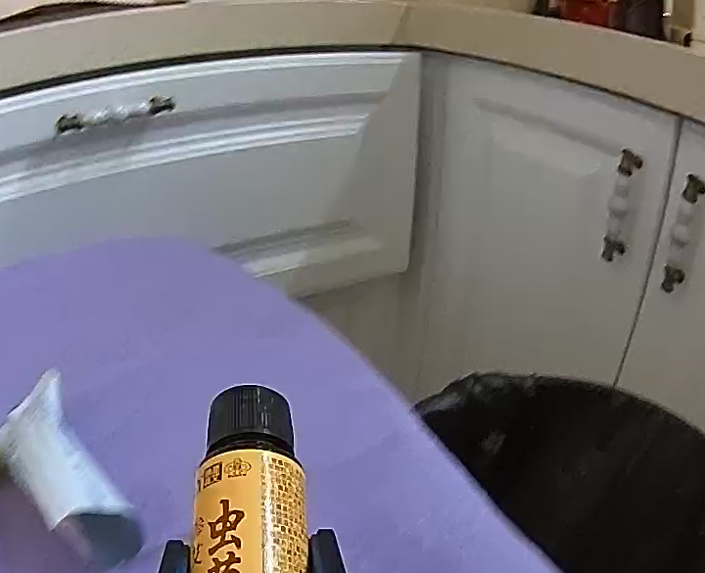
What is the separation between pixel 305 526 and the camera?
0.106 m

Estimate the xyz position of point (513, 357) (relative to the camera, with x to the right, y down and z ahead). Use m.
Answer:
(0.212, 0.085, 0.766)

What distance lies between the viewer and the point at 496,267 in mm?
759

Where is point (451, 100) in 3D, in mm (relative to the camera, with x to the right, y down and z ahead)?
(133, -243, 748)

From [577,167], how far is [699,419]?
0.287m

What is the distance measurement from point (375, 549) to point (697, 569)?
0.997ft

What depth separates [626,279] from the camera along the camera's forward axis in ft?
1.941

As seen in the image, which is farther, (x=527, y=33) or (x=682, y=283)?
(x=527, y=33)

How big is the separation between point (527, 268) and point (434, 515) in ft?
1.813

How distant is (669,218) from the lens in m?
0.528

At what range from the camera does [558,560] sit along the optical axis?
1.346 feet

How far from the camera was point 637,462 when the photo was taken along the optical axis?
39.5 centimetres

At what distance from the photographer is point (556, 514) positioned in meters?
0.417

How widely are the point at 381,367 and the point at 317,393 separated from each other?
2.393 feet

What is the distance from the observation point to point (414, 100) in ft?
2.463

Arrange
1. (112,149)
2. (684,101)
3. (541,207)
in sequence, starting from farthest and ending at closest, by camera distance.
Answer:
1. (541,207)
2. (112,149)
3. (684,101)

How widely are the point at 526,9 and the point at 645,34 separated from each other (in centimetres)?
21.8

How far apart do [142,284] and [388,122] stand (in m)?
0.474

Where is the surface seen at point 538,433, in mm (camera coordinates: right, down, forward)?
(139, 102, 420)

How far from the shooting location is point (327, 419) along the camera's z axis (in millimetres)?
249

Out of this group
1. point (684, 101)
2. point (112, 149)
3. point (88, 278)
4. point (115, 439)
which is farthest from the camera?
point (112, 149)

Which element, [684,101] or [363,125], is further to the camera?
[363,125]

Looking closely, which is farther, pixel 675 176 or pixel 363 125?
pixel 363 125
